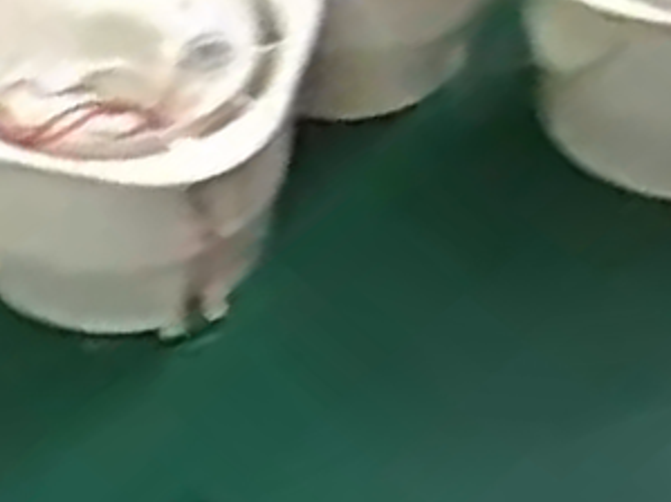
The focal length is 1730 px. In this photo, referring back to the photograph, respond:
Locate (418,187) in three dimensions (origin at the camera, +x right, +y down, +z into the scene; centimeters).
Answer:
(3.3, -2.6, 70.5)

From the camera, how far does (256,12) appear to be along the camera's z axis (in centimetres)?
61.7

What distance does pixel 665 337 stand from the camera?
712 millimetres

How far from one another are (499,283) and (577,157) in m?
0.069

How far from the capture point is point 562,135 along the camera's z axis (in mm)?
674

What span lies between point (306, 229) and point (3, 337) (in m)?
0.149

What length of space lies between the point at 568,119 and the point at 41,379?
221 millimetres

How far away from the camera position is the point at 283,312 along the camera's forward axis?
0.731 meters

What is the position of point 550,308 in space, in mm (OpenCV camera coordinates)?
(87, 23, 719)

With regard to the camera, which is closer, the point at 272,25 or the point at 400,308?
the point at 272,25

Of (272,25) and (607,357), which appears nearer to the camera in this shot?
(272,25)

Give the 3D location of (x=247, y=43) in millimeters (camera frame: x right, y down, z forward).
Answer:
(-30, -72, 604)

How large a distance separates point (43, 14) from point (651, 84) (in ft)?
0.717

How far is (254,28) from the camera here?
0.611m

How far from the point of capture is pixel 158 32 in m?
0.614

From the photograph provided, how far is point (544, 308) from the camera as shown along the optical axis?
0.719 metres

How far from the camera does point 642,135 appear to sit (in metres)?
0.661

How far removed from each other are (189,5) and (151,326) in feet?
0.382

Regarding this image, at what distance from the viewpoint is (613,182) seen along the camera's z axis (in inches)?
26.93

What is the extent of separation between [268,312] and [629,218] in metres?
0.152
